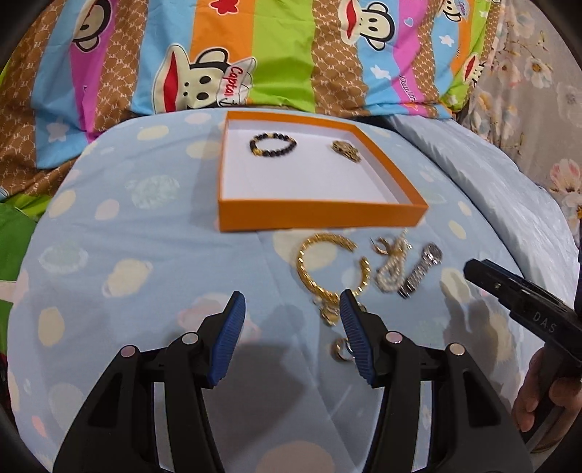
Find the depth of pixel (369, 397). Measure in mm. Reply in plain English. The distance between the lens and pixel (369, 397) is 112 mm.
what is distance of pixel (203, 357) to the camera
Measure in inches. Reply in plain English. Pixel (203, 357) sits 2.7 in from the camera.
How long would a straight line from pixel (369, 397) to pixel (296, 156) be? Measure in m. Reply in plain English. Pixel (369, 397) and pixel (296, 156) are 0.268 m apart.
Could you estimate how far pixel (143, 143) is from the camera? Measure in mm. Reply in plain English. Pixel (143, 143) has a depth from the camera of 249 mm.
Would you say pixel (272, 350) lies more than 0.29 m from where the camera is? no
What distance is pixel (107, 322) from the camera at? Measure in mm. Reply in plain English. The camera sees pixel (107, 322) at a depth of 108 mm.
